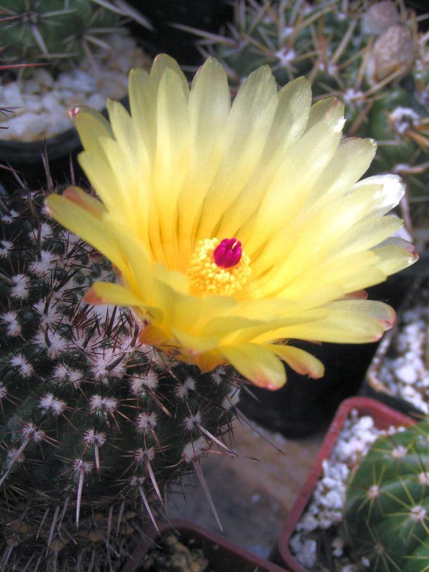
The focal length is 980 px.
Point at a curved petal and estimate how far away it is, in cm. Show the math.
Location: (256, 364)
Edges: (220, 346), (285, 381)
Size in the image = sqrt((285 - 220)^2 + (381 - 346)^2) = 74 px
Physical size: about 1.1 cm
Distance from the camera = focal length * physical size / size in the image = 980 * 1.1 / 74 = 14.6 cm
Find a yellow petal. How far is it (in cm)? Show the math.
Location: (203, 145)
Edges: (185, 268), (216, 61)
Size in the image = sqrt((216 - 185)^2 + (268 - 61)^2) = 209 px
Physical size: about 3.6 cm
Distance from the camera = focal length * physical size / size in the image = 980 * 3.6 / 209 = 16.9 cm
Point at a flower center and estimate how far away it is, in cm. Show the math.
Location: (218, 267)
Edges: (190, 281), (245, 254)
Size in the image = sqrt((245 - 190)^2 + (281 - 254)^2) = 61 px
Physical size: about 1.2 cm
Distance from the camera = focal length * physical size / size in the image = 980 * 1.2 / 61 = 19.3 cm
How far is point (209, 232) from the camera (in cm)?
18.9
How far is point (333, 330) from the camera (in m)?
0.155
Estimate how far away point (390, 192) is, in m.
0.170
